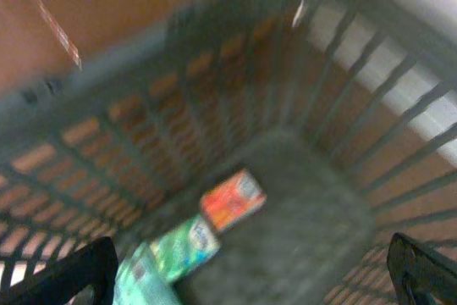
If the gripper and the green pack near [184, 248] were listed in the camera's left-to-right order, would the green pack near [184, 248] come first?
yes

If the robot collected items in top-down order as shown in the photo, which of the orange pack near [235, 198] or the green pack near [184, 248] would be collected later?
the green pack

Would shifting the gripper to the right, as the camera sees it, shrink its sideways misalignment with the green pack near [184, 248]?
no

